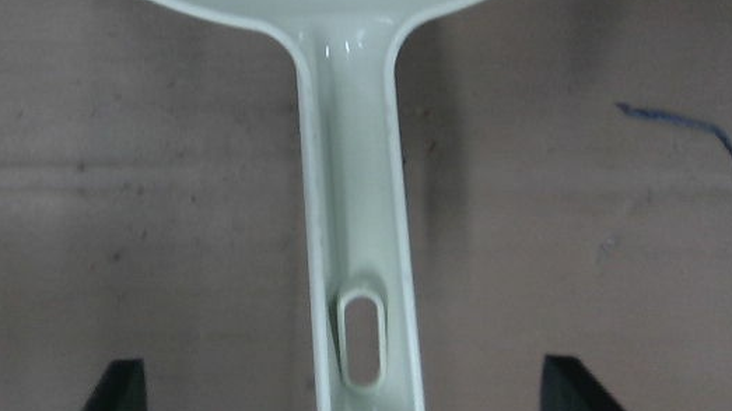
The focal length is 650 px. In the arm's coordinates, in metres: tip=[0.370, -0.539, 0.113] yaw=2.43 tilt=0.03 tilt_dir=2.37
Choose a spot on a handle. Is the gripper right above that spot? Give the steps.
Handle: pixel (360, 260)
Spot straight below the gripper: (329, 319)
Offset right in the picture ≈ 0.010 m
Offset up in the picture ≈ 0.016 m
Picture right, in the arm's axes = (cos(yaw), sin(yaw)) = (cos(2.43), sin(2.43)) = (-0.757, 0.653)
Picture up, in the arm's axes = (-sin(yaw), cos(yaw)) = (-0.653, -0.757)
Move = offset right × picture right + offset up × picture up = 0.010 × (-0.757, 0.653) + 0.016 × (-0.653, -0.757) = (-0.018, -0.006) m
New position = tip + move = (0.370, -0.539) + (-0.018, -0.006) = (0.352, -0.545) m
Length of the move = √((-0.018)² + (-0.006)²) = 0.019 m
Lined up (within 0.02 m)? 0.019 < 0.02, so yes
